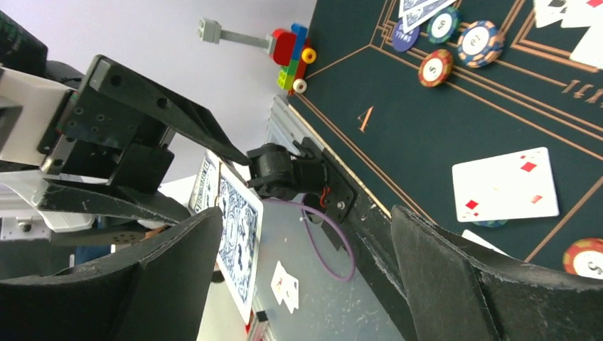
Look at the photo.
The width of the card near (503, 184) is 6.3 centimeters.
